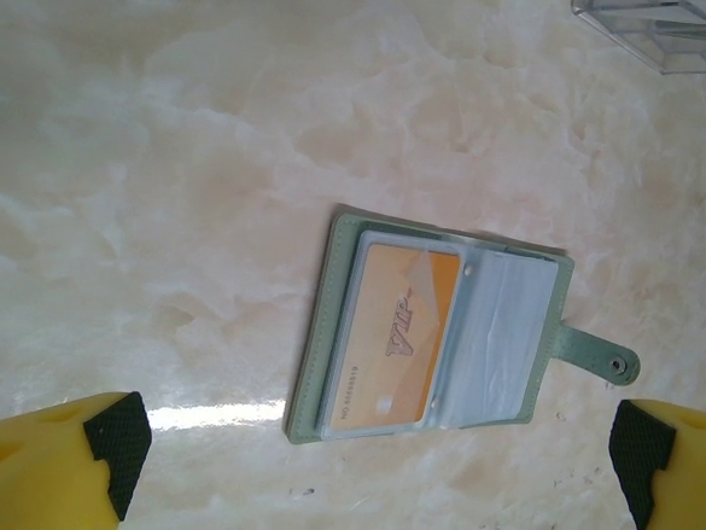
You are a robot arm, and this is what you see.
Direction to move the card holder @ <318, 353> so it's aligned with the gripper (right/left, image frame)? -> right
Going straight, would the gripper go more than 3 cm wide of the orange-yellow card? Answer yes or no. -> yes
